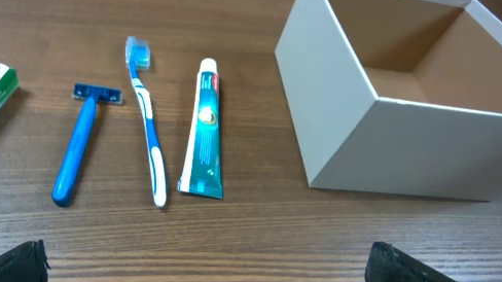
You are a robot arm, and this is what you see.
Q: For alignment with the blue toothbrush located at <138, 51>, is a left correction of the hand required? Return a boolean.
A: True
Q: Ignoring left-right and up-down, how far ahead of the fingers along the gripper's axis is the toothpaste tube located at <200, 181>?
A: ~0.144m
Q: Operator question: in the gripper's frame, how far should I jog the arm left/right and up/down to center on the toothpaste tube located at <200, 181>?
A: 0.006m to the left, then 0.069m down
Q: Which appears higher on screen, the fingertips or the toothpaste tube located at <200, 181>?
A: The toothpaste tube located at <200, 181>
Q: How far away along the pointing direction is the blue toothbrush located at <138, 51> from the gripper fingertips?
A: ~0.268m
